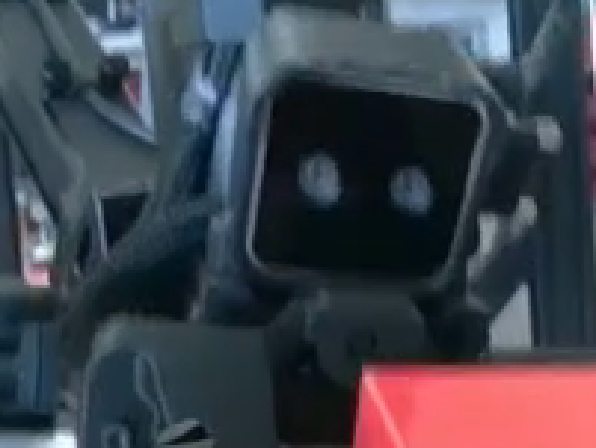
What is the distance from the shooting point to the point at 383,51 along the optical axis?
185 millimetres

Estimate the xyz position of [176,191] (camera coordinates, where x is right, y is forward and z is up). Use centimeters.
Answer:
(-3.0, 25.0, 0.8)

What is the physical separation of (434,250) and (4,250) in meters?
0.338

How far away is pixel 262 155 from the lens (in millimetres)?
179

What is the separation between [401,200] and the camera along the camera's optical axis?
7.35 inches

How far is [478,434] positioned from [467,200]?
106 mm

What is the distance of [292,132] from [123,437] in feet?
0.206

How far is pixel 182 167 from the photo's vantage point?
0.245 metres

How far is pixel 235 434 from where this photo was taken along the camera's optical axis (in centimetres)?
14.2

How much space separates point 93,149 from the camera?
0.360 metres

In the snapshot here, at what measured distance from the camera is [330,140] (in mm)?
179

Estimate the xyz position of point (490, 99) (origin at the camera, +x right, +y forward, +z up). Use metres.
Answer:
(0.037, 0.183, 0.023)

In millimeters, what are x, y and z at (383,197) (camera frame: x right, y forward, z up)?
(17, 186, 5)

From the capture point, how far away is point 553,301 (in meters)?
0.579

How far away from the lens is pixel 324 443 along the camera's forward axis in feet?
0.583
